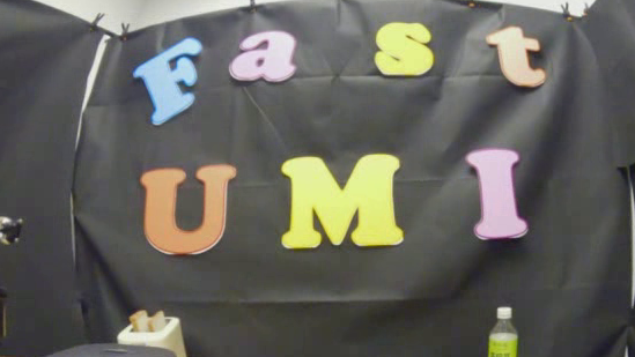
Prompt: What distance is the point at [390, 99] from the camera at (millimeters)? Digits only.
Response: 1125

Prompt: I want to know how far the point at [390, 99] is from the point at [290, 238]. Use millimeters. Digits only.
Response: 566

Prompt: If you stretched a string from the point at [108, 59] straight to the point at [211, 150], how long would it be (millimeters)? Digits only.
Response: 692

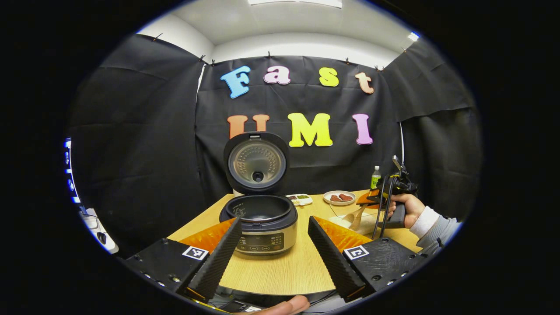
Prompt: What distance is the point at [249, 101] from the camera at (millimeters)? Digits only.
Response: 1002

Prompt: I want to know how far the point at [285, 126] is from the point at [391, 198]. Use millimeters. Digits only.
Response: 906

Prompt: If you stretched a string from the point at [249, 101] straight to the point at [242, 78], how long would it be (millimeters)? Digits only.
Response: 269

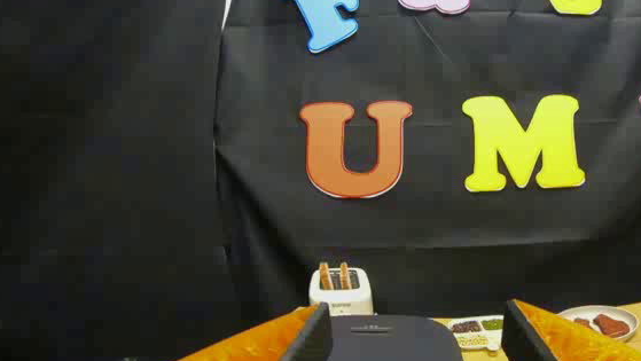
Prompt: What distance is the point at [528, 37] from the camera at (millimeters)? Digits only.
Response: 857

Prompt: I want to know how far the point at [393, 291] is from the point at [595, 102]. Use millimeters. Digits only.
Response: 861

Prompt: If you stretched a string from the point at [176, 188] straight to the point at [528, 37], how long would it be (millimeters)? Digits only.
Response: 1123

